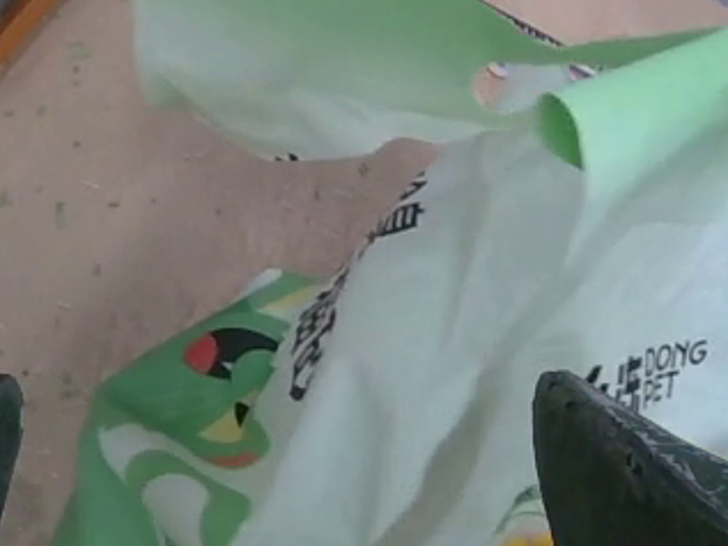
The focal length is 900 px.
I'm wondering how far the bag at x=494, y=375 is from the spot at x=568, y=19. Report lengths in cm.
about 44.0 cm

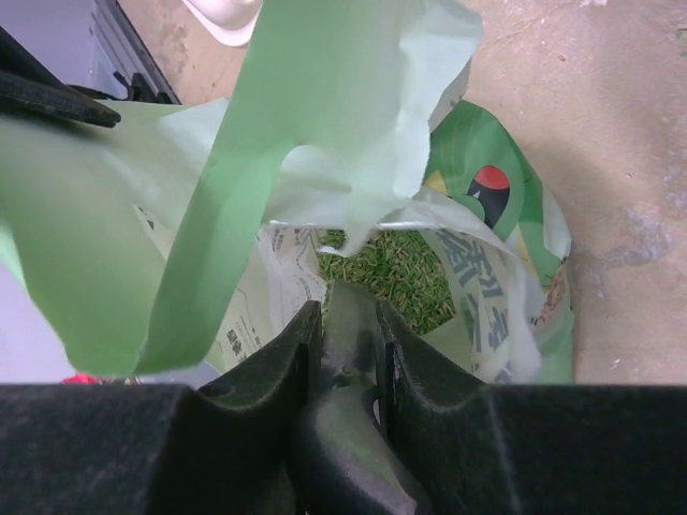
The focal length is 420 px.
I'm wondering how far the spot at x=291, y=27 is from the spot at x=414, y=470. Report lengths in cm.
about 11.2 cm

